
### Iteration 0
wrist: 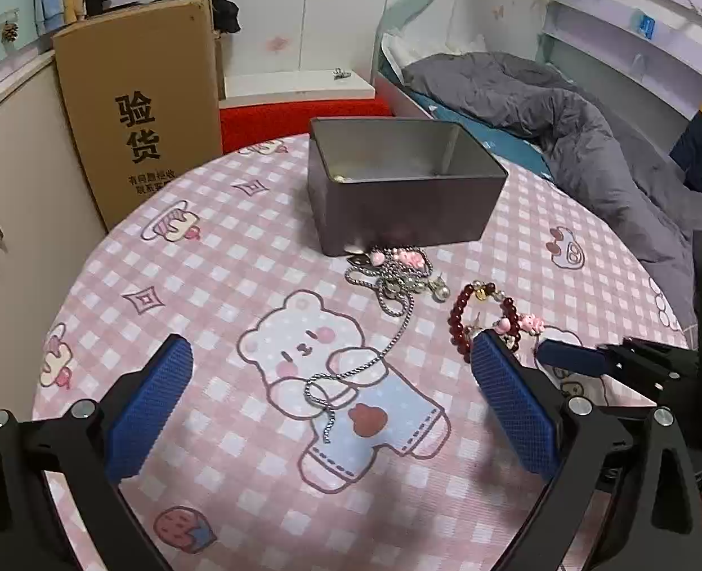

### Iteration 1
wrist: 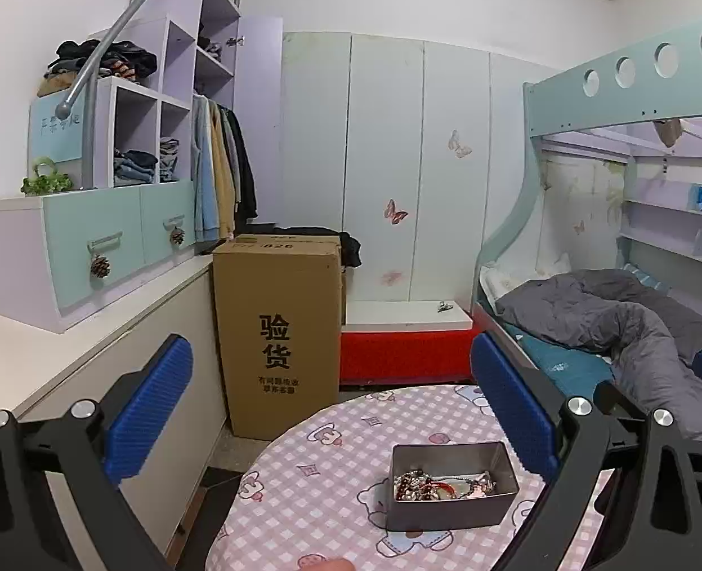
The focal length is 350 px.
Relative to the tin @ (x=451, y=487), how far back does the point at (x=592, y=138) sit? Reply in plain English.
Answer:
1236 mm.
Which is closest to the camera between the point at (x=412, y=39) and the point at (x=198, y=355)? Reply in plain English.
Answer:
It's the point at (x=198, y=355).
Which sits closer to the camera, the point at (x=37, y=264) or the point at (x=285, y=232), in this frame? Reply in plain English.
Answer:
Going with the point at (x=37, y=264).
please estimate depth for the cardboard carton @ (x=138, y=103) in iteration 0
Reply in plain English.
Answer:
Its depth is about 703 mm.
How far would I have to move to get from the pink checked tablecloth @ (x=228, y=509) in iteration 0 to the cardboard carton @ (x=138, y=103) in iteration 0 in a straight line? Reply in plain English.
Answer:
953 mm
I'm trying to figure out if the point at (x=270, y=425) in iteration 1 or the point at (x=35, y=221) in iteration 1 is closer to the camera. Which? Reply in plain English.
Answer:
the point at (x=35, y=221) in iteration 1
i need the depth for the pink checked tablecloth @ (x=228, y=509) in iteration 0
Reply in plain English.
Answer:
Approximately 143 mm.
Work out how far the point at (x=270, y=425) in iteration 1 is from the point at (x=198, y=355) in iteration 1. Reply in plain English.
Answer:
It comes to 470 mm.
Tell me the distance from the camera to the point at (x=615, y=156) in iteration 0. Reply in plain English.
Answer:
It's roughly 725 mm from the lens.
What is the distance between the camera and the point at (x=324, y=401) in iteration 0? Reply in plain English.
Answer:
The camera is 190 mm from the point at (x=324, y=401) in iteration 0.
